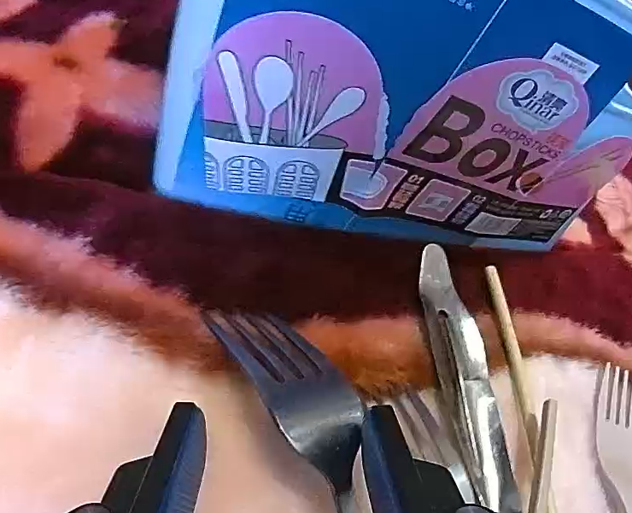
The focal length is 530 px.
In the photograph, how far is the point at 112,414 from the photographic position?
122 mm

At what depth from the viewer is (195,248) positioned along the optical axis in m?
0.162

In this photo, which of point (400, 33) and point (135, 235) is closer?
point (400, 33)

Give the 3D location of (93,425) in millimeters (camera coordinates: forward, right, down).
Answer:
(119, -55, 42)

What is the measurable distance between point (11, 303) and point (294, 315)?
0.084 metres

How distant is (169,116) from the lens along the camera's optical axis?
159 mm

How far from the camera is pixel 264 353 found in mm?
137

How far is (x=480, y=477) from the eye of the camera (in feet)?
0.461

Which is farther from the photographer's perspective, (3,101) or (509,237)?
(509,237)

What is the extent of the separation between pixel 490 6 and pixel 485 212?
9.0 cm

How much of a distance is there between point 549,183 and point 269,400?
133mm

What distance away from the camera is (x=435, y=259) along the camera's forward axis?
0.605ft

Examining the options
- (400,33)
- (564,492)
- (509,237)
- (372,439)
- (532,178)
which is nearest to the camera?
(372,439)

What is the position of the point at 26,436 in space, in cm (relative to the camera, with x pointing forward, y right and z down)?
(11.0, -7.1, 4.4)

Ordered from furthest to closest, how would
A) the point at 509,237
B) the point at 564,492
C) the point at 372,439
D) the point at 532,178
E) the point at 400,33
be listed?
the point at 509,237, the point at 532,178, the point at 564,492, the point at 400,33, the point at 372,439

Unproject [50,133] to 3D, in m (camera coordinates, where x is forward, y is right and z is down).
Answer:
(0.181, -0.101, -0.048)

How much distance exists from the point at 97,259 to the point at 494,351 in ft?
0.441

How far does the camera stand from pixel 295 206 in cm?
18.1

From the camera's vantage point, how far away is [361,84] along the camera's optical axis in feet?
0.459

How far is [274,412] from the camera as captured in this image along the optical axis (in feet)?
0.398

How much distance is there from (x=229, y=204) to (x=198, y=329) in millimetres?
52

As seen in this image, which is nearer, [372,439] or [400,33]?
[372,439]

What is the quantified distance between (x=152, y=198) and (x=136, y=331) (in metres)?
0.053
